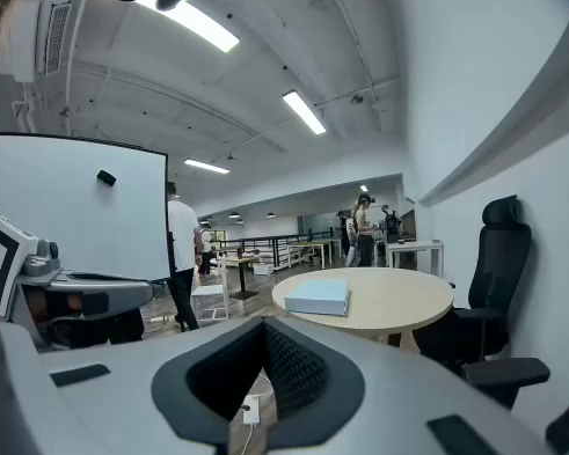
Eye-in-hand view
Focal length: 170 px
Camera-to-point (188, 110) range? -> Looks like 2.76 metres.
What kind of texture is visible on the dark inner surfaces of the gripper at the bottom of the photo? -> a bumpy, grid-like texture
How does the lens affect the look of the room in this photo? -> The wide-angle lens bends and stretches the room, especially towards the edges.
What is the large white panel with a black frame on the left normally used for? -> writing or drawing on
Can you tell how far the round table at pixel (409, 287) is from the camera? -> The depth is 0.80 metres.
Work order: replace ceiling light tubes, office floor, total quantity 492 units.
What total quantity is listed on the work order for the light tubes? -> 492 units
